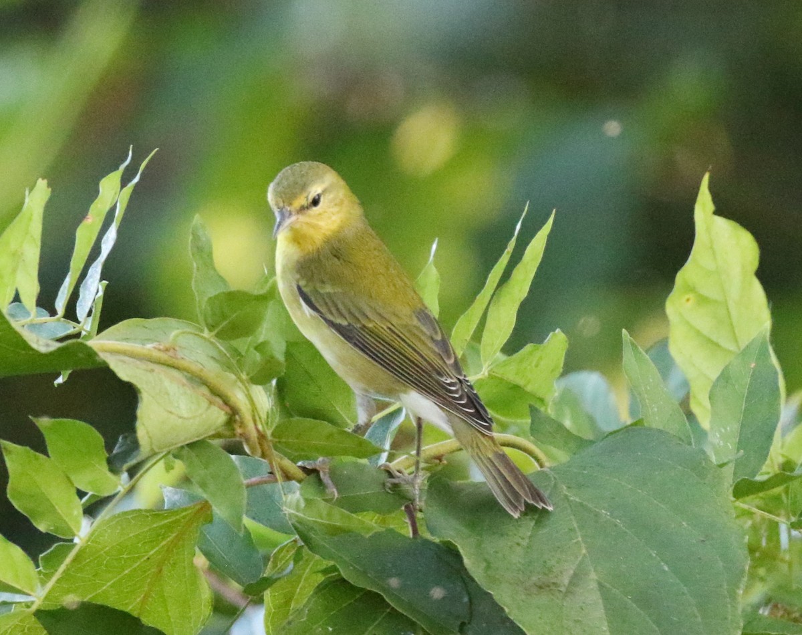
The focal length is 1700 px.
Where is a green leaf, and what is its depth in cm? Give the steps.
Location: (714, 301)
Edges: (702, 424), (709, 174)
Span in pixels = √((709 - 702)² + (424 - 174)²) = 250 px
True span ≈ 6.1 cm
Distance = focal length × true span / span in pixels = 1700 × 6.1 / 250 = 41.5 cm
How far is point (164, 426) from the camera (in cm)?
32.3
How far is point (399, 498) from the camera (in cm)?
35.2
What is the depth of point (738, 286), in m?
0.416
